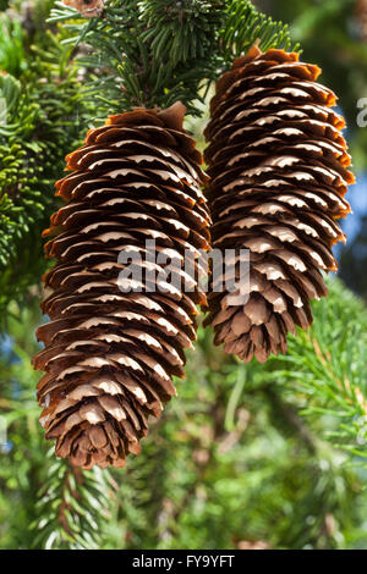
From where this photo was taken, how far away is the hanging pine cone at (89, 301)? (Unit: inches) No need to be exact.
11 in or so.

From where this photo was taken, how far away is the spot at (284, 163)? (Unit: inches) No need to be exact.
11 in or so.

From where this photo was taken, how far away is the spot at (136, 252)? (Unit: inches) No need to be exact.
11 in or so.

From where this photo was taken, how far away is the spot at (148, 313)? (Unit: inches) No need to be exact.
11 in or so.

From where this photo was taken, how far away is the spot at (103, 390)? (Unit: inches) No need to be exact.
10 in or so.

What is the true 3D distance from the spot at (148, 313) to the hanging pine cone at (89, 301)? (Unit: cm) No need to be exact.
Close to 2 cm.

